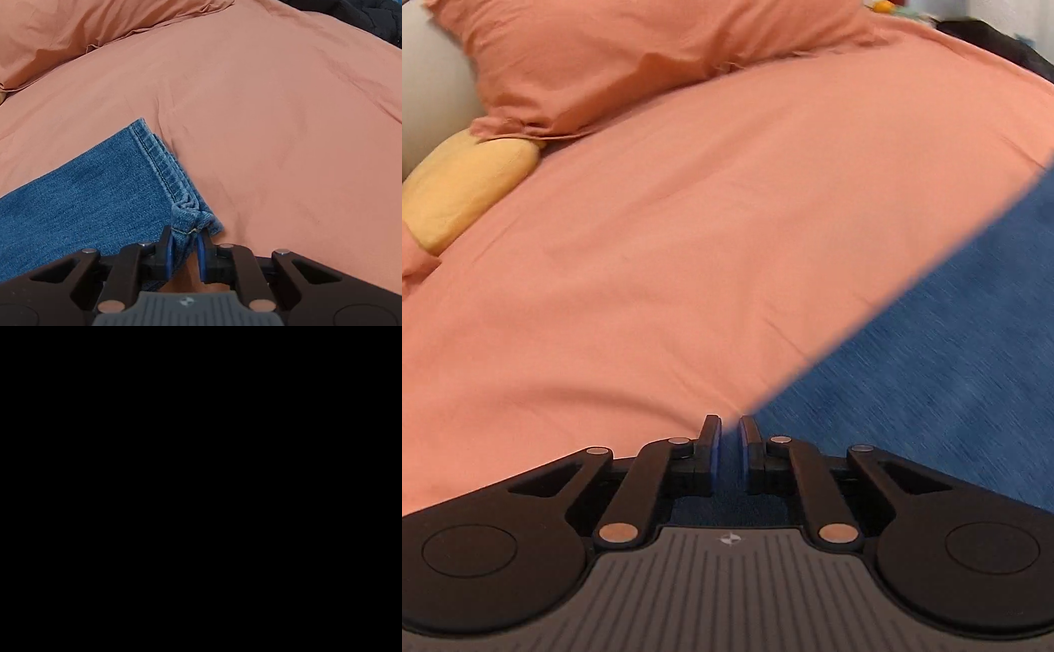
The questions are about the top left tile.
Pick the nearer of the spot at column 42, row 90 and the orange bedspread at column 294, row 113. The orange bedspread at column 294, row 113
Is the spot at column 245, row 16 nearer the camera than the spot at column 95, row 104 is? No
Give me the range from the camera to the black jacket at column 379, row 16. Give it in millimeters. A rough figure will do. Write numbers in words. Four hundred seventy-seven millimetres
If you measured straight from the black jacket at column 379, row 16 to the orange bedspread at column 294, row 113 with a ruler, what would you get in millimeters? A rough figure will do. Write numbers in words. Five hundred sixty-nine millimetres
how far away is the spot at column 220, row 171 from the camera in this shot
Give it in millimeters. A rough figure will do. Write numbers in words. Two hundred twenty-nine millimetres
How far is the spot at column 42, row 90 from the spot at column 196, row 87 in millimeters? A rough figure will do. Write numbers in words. Three hundred sixty-two millimetres
